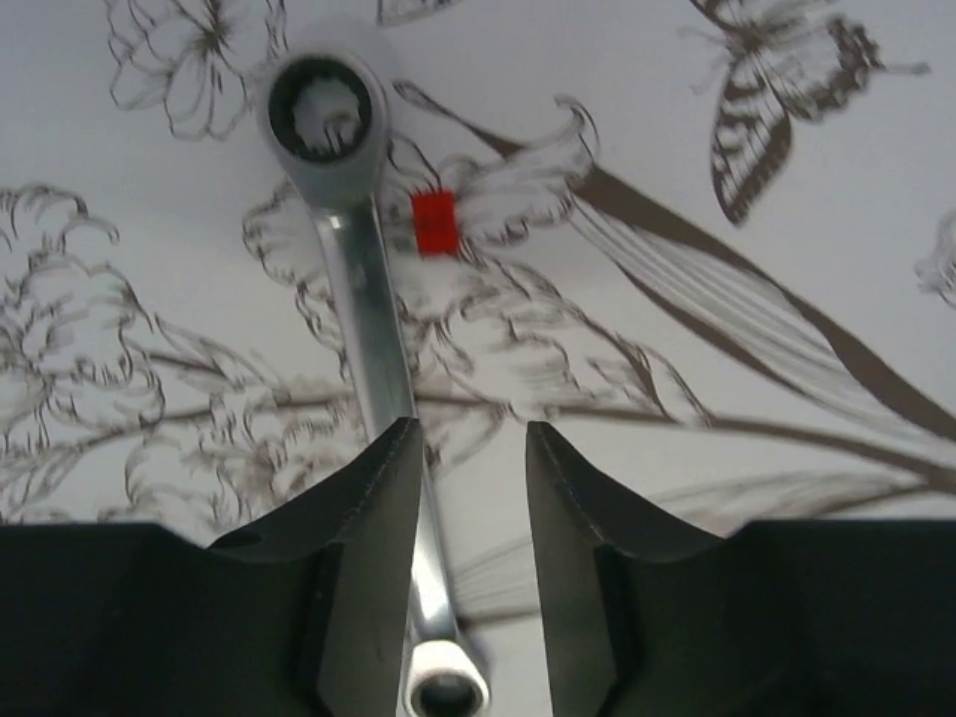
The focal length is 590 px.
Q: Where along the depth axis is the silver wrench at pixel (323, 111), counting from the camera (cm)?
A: 16.4 centimeters
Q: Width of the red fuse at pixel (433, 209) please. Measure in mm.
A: 12 millimeters
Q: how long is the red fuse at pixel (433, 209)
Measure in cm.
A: 1.7 centimeters
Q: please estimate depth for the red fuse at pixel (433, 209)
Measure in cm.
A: 16.9 centimeters
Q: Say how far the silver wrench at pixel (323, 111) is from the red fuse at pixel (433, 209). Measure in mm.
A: 41 millimeters
